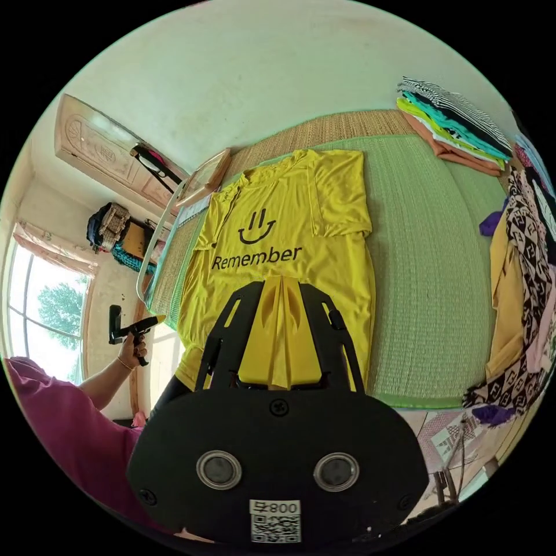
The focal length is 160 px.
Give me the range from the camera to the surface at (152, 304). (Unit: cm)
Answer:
approx. 69.9 cm
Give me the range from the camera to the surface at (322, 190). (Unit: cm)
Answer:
approx. 36.5 cm
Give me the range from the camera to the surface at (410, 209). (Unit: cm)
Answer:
approx. 24.9 cm
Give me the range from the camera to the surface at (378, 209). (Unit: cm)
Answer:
approx. 28.8 cm
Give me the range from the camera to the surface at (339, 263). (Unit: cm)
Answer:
approx. 29.6 cm
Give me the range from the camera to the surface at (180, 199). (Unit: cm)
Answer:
approx. 78.2 cm
